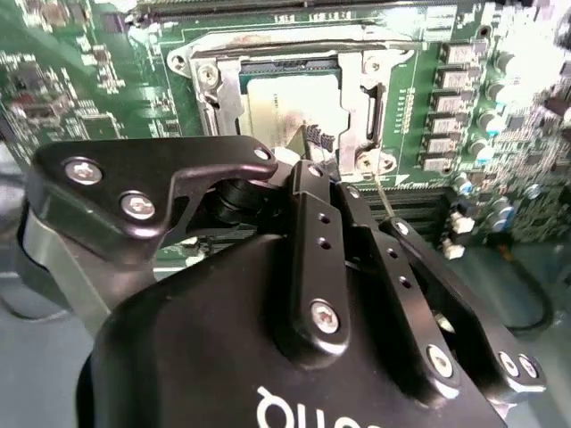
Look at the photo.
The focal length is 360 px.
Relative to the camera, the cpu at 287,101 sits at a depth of 153 mm.
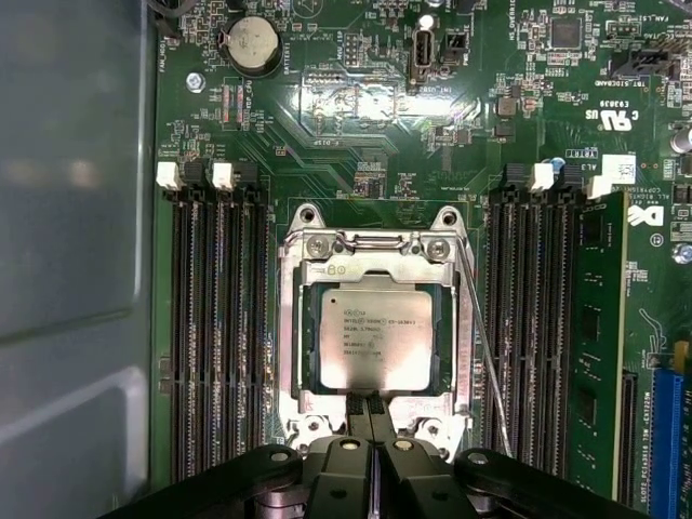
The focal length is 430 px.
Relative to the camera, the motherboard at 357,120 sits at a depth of 171 mm.
